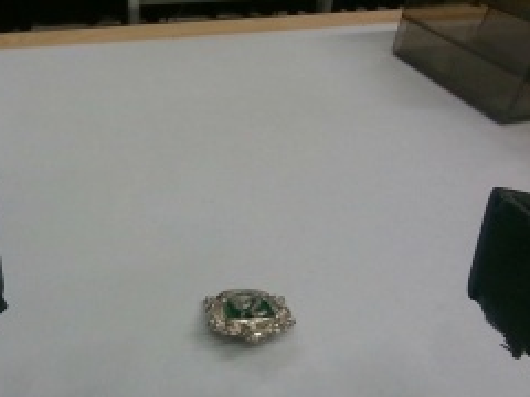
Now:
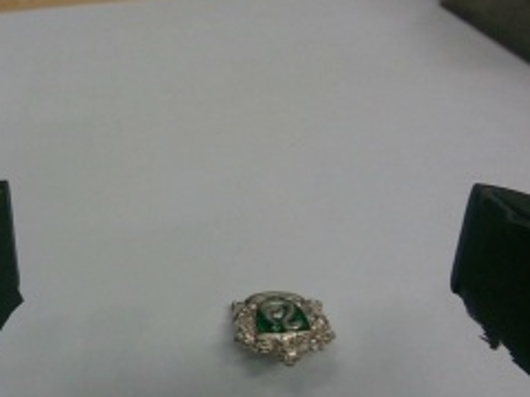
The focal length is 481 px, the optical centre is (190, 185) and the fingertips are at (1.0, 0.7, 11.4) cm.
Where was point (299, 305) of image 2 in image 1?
[264, 299]
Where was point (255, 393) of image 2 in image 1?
[226, 374]
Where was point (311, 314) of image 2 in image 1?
[275, 305]
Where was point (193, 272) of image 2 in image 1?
[170, 273]
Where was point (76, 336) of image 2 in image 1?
[58, 334]
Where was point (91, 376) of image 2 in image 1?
[73, 366]
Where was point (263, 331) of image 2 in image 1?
[232, 317]
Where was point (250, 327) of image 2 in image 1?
[221, 315]
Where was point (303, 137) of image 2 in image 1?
[272, 164]
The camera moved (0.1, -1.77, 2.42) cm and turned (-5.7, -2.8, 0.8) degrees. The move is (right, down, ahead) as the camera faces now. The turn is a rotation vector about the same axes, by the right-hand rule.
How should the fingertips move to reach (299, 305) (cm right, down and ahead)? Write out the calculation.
Same point in image 1: (264, 299)
Lens distortion: small
Without the rotation = (264, 299) rotated by (5.7, 2.8, -0.8) degrees = (288, 249)
Parallax in y = 249 - 305 = -56 px
Pixels from centre = 249 - 185 = 64 px
Depth = (focal length · move down - pixels from centre · move ahead) / parallax = (481 · (-1.77) - 64 · 2.42) / (-56) = (-851.37 - 154.88) / (-56) = -1006.25 / (-56) = 18.0 cm
Right of the camera = (x - centre x) · depth / focal length = (299 - 190) · 18.0 / 481 = 4.1 cm
Down from the camera = (y - centre y) · depth / focal length = (305 - 185) · 18.0 / 481 = 4.5 cm
From the fingertips = (right, down, depth) - fingertips = (4.1, 4.5, 18.0) - (1.0, 0.7, 11.4) = (3.1, 3.8, 6.6) cm
If I closed now, would that point be between the fingertips? no
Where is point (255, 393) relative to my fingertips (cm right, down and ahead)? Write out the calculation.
Same point in image 1: (226, 374)
Lens distortion: small
Without the rotation = (226, 374) rotated by (5.7, 2.8, -0.8) degrees = (250, 321)
Parallax in y = 321 - 393 = -72 px
Pixels from centre = 321 - 185 = 136 px
Depth = (focal length · move down - pixels from centre · move ahead) / parallax = (481 · (-1.77) - 136 · 2.42) / (-72) = (-851.37 - 329.12) / (-72) = -1180.49 / (-72) = 16.4 cm
Right of the camera = (x - centre x) · depth / focal length = (255 - 190) · 16.4 / 481 = 2.2 cm
Down from the camera = (y - centre y) · depth / focal length = (393 - 185) · 16.4 / 481 = 7.1 cm
From the fingertips = (right, down, depth) - fingertips = (2.2, 7.1, 16.4) - (1.0, 0.7, 11.4) = (1.2, 6.4, 5.0) cm
If I closed now, would that point be between the fingertips? no
